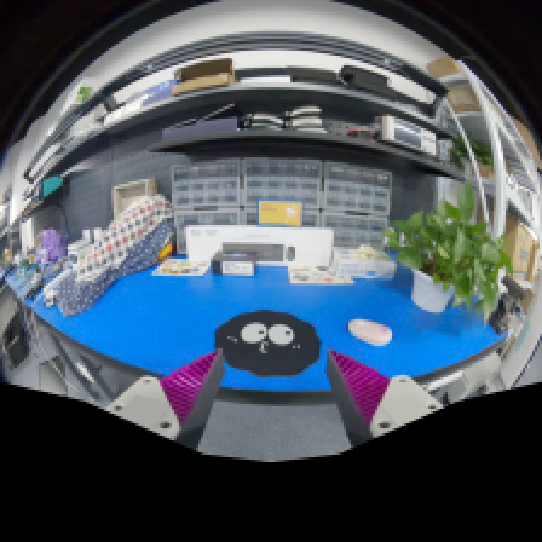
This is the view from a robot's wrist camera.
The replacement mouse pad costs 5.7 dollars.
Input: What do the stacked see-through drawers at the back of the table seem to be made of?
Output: Clear plastic
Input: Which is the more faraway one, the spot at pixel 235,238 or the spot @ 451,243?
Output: The spot at pixel 235,238
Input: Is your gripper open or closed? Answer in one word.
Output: Open
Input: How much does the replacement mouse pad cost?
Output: 5.7 dollars
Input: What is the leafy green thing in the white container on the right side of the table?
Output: A potted plant
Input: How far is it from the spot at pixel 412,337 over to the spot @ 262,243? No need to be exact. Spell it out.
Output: Five hundred sixty-one millimetres
